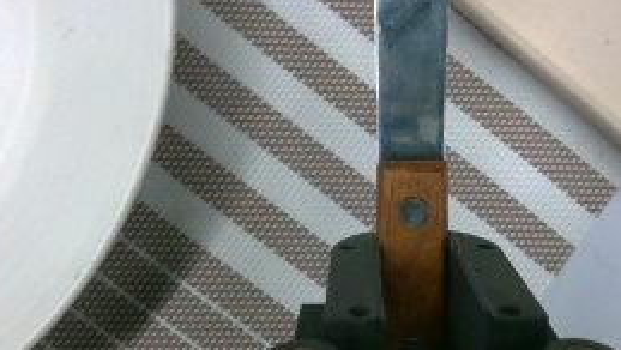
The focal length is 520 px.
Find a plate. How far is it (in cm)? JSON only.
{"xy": [17, 41], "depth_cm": 14.5}
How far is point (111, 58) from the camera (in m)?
0.127
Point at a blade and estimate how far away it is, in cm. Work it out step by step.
Location: (423, 51)
Edge pixels: (377, 56), (444, 56)
Size in the image = 444 - 377 = 67 px
True size ≈ 1.1 cm
Distance = focal length × true size / size in the image = 520 × 1.1 / 67 = 8.5 cm
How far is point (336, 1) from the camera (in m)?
0.155
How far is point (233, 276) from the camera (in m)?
0.158
